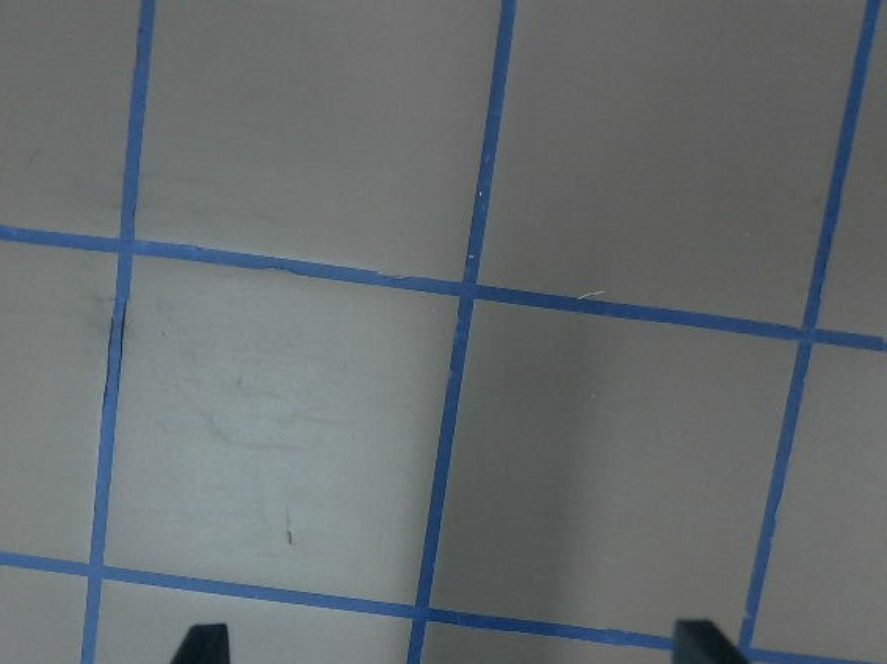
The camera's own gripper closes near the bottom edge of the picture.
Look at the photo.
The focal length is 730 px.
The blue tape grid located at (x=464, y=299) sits 368 millimetres from the gripper's fingertips.
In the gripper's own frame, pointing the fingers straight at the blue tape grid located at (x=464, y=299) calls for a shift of 40 millimetres right and 75 millimetres up.
